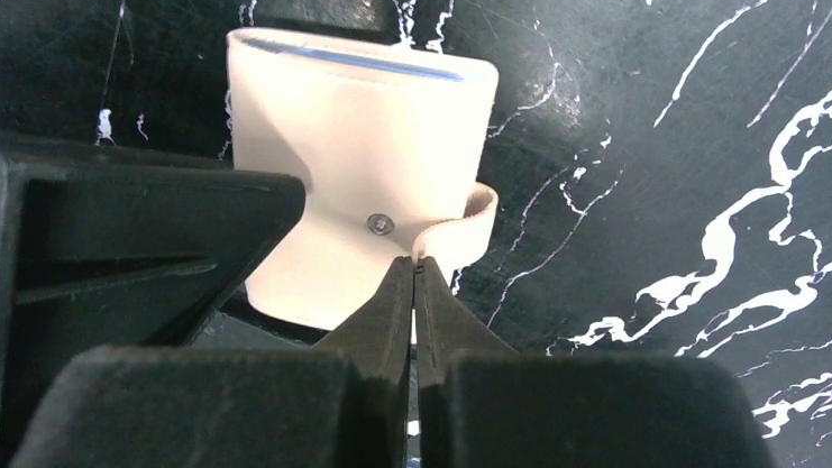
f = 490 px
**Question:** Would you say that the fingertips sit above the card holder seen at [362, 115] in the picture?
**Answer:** No.

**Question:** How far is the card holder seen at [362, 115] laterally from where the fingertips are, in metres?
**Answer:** Should be 0.014 metres to the left.

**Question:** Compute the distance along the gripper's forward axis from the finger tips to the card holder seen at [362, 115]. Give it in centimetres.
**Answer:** Estimated 2.6 centimetres.

